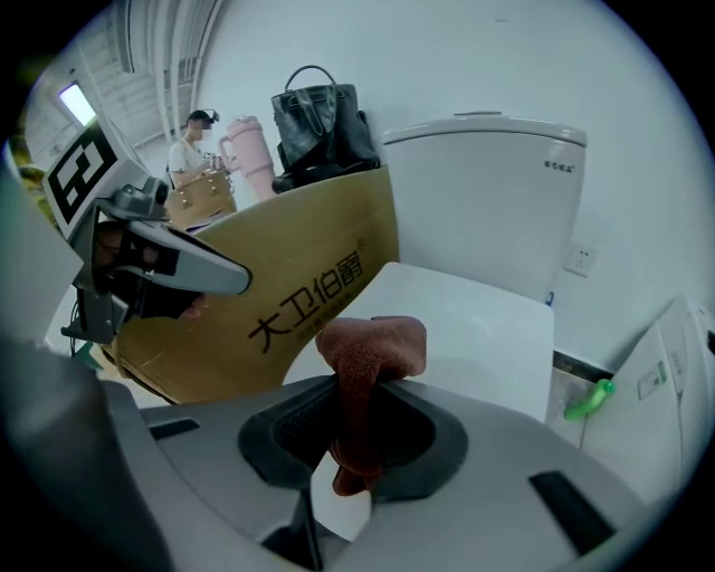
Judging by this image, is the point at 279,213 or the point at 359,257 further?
the point at 359,257

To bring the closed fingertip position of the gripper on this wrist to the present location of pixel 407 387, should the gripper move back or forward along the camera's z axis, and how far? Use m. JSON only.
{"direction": "back", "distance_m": 0.022}

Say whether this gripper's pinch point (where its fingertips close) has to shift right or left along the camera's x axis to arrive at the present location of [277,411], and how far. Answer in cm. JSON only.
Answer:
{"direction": "left", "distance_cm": 2.5}

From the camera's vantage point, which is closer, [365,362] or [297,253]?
[365,362]

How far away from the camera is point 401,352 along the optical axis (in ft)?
0.363

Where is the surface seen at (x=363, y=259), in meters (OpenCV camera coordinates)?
(0.021, -0.088, 0.492)

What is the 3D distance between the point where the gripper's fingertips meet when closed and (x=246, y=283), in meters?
0.114

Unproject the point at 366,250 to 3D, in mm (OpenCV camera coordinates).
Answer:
(31, -114, 491)

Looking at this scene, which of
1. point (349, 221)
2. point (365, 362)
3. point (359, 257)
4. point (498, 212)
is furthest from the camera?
point (359, 257)

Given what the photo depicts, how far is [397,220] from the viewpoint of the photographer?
1.227ft

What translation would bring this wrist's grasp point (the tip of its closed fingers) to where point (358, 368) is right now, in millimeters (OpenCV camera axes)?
(8, -6, -11)

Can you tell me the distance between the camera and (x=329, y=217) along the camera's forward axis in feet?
1.186

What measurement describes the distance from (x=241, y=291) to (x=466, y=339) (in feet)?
0.953

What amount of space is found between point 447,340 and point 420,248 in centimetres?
21.8

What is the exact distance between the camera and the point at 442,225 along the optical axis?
29.9cm

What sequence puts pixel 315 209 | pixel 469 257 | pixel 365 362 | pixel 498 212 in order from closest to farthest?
1. pixel 365 362
2. pixel 498 212
3. pixel 469 257
4. pixel 315 209

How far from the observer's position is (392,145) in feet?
0.865

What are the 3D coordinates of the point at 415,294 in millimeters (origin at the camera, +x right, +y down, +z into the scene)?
(111, 9, 310)

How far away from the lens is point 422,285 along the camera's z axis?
1.045 feet

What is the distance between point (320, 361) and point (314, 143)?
0.490m

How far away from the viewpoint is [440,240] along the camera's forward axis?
1.055 ft

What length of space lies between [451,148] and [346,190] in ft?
0.802

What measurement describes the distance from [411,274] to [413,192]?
16.9 cm

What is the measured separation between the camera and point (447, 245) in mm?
316

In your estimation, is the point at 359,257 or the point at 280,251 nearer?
the point at 280,251

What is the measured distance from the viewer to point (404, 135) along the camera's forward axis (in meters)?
0.236

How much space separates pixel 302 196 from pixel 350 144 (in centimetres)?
22.5
